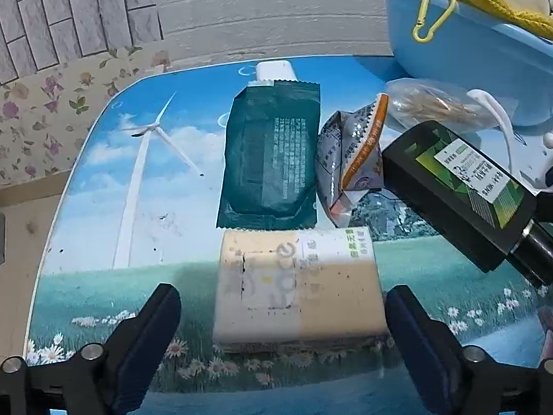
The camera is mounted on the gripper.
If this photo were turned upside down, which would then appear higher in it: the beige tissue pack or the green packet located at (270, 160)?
the beige tissue pack
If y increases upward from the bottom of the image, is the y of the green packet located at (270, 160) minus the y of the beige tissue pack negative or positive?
positive
